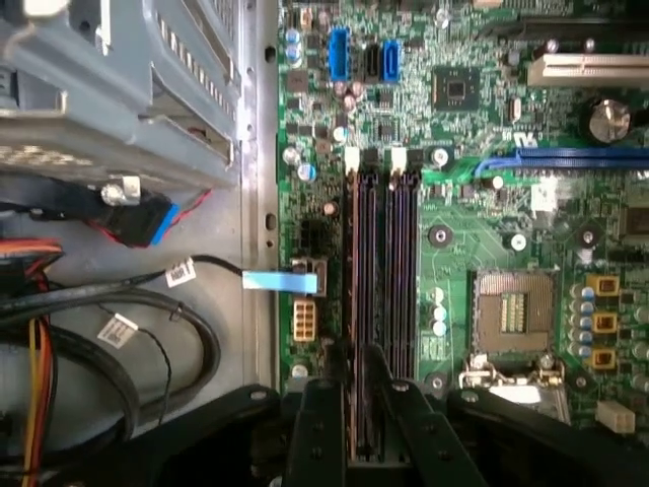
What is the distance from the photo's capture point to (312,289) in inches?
6.96

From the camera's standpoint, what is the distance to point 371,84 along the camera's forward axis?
0.628 ft

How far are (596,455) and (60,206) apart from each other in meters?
0.16

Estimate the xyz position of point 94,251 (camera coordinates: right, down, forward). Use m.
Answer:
(-0.121, 0.001, 0.209)

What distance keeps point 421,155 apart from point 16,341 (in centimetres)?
19.3

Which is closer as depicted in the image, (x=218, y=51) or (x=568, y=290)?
(x=218, y=51)

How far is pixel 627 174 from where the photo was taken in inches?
7.86

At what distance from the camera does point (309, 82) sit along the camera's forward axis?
193mm

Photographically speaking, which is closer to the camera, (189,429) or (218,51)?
(189,429)

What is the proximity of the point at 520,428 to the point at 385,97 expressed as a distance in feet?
0.51

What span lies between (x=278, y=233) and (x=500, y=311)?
0.387 feet

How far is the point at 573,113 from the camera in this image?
0.644 ft

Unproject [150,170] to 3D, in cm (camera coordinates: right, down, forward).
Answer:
(-5.7, -2.5, 13.0)

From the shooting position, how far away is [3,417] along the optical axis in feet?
0.68

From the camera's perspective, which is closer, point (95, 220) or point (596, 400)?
point (95, 220)

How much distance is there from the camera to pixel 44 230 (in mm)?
209

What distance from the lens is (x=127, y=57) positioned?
79 mm

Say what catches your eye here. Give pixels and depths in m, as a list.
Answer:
- processor socket (512, 309): 0.201 m
- ram (353, 294): 0.188 m
